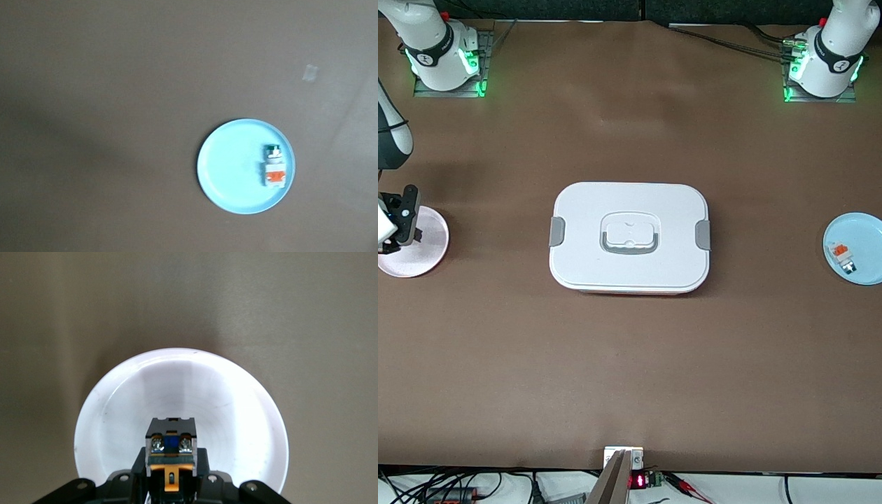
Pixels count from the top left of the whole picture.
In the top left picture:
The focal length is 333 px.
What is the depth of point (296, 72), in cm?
62.0
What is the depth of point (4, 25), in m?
0.612
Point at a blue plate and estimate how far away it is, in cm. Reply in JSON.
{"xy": [245, 165], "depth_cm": 64.5}
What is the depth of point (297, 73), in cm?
62.0
